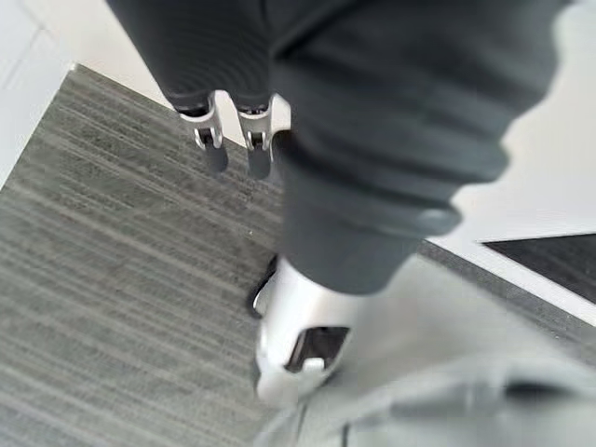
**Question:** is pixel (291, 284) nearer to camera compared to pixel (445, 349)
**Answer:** yep

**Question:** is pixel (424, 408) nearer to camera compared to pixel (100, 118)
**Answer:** yep

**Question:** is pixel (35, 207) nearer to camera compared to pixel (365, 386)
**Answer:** nope

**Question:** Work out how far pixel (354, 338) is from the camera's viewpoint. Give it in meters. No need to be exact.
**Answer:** 0.10

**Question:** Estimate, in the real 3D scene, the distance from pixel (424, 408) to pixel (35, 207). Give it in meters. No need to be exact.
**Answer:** 0.72

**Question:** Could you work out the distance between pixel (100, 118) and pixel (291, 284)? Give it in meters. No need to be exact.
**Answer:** 0.68

